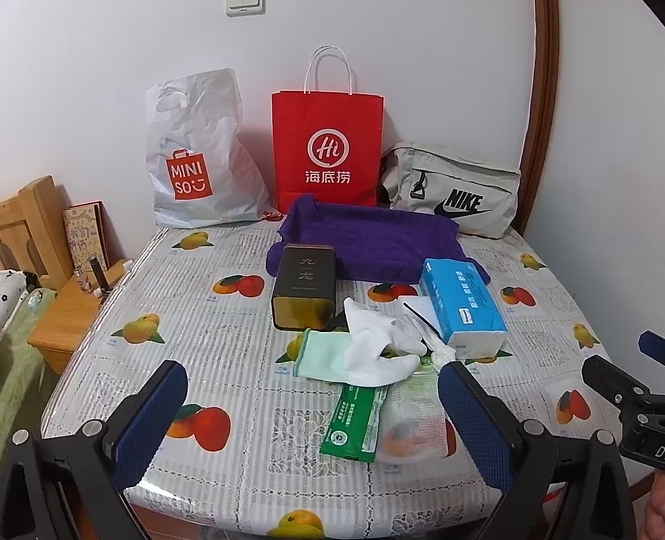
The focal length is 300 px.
- I need to know: is the spot at pixel (208, 438) nearer the camera than the spot at pixel (541, 293) is? Reply YES or NO.
- YES
- Depth of the spot at pixel (539, 316) from the viewer?
- 445 mm
- Compared to the spot at pixel (464, 434), how much farther from the lens is the spot at pixel (260, 471)?
- 155 mm
- What's the depth of the spot at pixel (350, 308) in this frame?
- 340 mm
